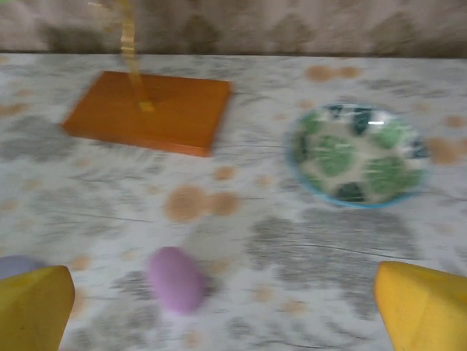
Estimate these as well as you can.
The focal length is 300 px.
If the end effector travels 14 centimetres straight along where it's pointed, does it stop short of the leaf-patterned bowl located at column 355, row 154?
yes
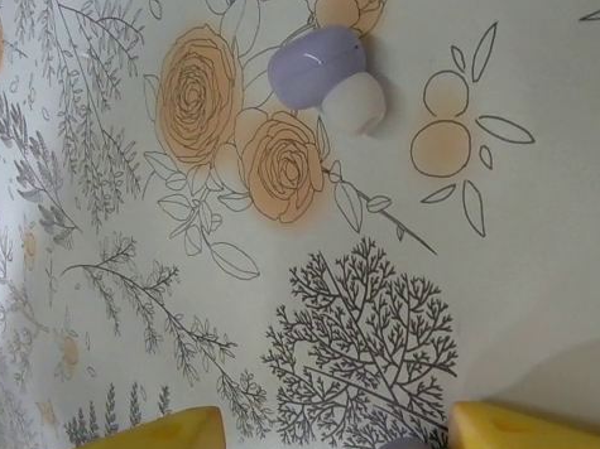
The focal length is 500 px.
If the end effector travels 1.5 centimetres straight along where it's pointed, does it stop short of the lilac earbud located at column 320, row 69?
yes
